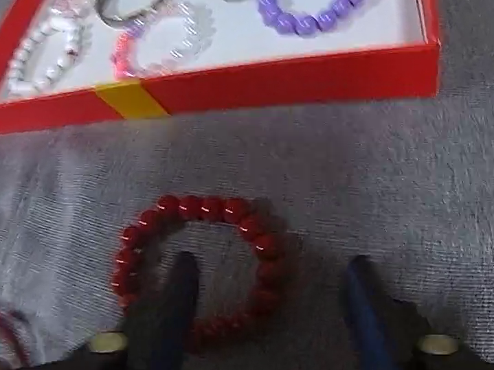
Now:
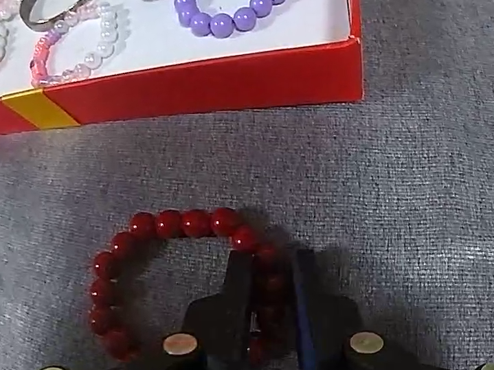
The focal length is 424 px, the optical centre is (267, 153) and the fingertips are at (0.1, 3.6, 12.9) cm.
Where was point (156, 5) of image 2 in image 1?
[238, 5]
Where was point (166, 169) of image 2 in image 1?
[260, 156]
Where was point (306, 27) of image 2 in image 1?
[383, 29]
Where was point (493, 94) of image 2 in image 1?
out of view
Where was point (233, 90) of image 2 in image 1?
[321, 85]
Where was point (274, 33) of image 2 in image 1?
[355, 34]
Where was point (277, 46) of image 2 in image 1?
[363, 46]
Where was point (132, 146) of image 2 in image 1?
[224, 135]
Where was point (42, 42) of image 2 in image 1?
[123, 38]
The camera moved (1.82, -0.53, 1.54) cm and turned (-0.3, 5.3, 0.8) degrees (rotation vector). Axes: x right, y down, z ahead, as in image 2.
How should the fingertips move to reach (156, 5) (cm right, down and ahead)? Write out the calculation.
In image 1: (238, 5)
Lens distortion: too large to triangulate
Depth by eye ≈ 19.0 cm
Right of the camera ≈ -5.3 cm
Down from the camera ≈ -7.1 cm
Offset = (right, down, depth) - fingertips = (-5.3, -7.1, 19.0) - (0.1, 3.6, 12.9) = (-5.4, -10.7, 6.1) cm
Would the fingertips close on that exact spot? no
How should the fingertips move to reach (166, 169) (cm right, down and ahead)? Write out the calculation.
In image 1: (260, 156)
Lens distortion: small
With the camera's turn undone = (260, 156) rotated by (0.3, -5.3, -0.8) degrees = (221, 154)
Parallax in x = 221 - 166 = 55 px
Pixels from centre = 221 - 267 = -46 px
Depth = (focal length · move right - pixels from centre · move ahead) / parallax = (424 · 1.82 - (-46) · 1.54) / 55 = (771.68 - (-70.84)) / 55 = 842.52 / 55 = 15.3 cm
Right of the camera = (x - centre x) · depth / focal length = (166 - 267) · 15.3 / 424 = -3.6 cm
Down from the camera = (y - centre y) · depth / focal length = (169 - 153) · 15.3 / 424 = 0.6 cm
Offset = (right, down, depth) - fingertips = (-3.6, 0.6, 15.3) - (0.1, 3.6, 12.9) = (-3.7, -3.0, 2.4) cm
Would the fingertips close on that exact spot? no
